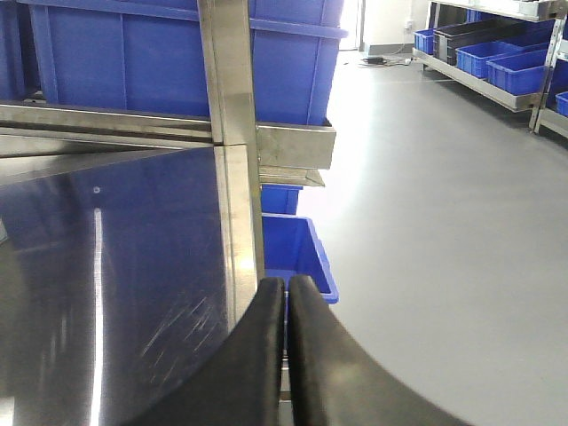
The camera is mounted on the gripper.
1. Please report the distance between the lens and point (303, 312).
The depth is 9.4 centimetres.
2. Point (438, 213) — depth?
About 200.6 centimetres from the camera.
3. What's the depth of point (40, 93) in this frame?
Approximately 73.6 centimetres.
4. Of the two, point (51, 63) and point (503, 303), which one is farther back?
Point (503, 303) is deeper.
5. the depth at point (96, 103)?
I'd estimate 70.0 centimetres.
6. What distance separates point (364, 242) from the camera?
181.4 centimetres, roughly.
